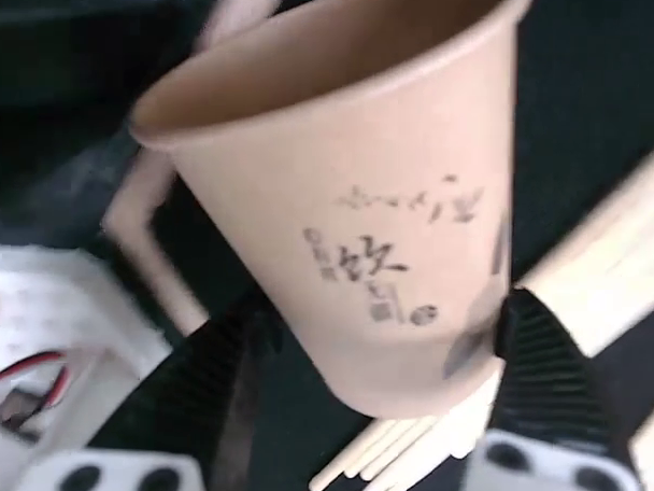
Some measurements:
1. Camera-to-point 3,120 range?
Approximately 12.8cm.
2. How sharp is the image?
The image is somewhat blurry, with soft edges and smeared detail.
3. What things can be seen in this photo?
There is a tan paper cup with dark printed characters, black ribbed gripper fingers, some pale wooden-looking sticks, and a white object with red and black wires on a dark background.
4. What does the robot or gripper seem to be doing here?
It seems to be gripping or picking up the cup between its two fingers.
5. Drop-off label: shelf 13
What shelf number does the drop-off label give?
The label gives shelf 13.
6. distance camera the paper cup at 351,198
The camera is 8.2cm from the paper cup at 351,198.
